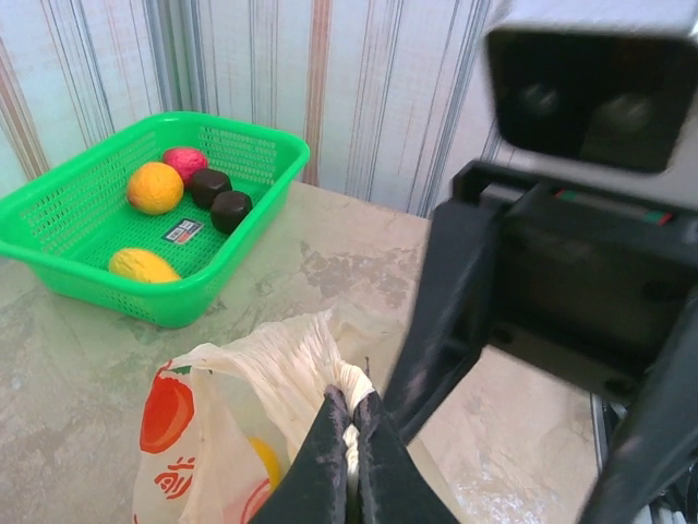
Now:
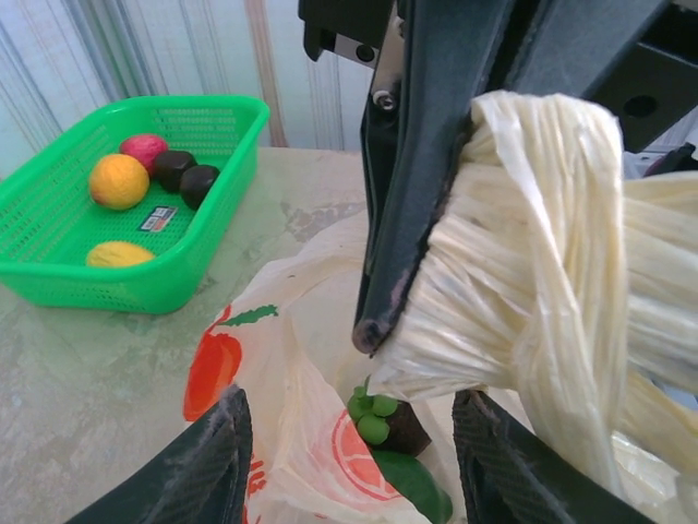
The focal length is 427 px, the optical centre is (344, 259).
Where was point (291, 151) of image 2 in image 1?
[320, 191]
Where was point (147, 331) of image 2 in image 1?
[152, 341]
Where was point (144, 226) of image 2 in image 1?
[169, 236]
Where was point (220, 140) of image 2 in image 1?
[257, 168]
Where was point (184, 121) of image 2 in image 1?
[228, 144]
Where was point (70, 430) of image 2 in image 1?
[60, 424]
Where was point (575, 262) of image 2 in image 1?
moved
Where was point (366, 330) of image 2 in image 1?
moved
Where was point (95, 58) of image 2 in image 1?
[160, 67]
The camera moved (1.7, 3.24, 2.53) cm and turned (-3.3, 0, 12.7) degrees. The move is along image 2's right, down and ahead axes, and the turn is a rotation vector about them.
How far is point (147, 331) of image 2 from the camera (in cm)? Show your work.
Same point in image 1: (152, 341)
Lens distortion: small
Corrected for the turn = (152, 341) rotated by (3.3, 0, -12.7) degrees = (174, 355)
Shift in x = 174 - 147 = 27 px
Pixels from centre = 174 - 344 = -170 px
Depth = (focal length * move right - pixels from centre * move ahead) / shift = (427 * 1.7 - (-170) * 2.53) / 27 = (725.9 - (-430.1)) / 27 = 1156 / 27 = 42.8 cm
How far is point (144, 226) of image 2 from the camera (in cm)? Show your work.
Same point in image 1: (169, 236)
Lens distortion: small
Corrected for the turn = (169, 236) rotated by (3.3, 0, -12.7) degrees = (165, 251)
Shift in y = 251 - 226 = 25 px
Pixels from centre = 251 - 259 = -8 px
Depth = (focal length * move down - pixels from centre * move ahead) / shift = (427 * 3.24 - (-8) * 2.53) / 25 = (1383.48 - (-20.24)) / 25 = 1403.72 / 25 = 56.1 cm
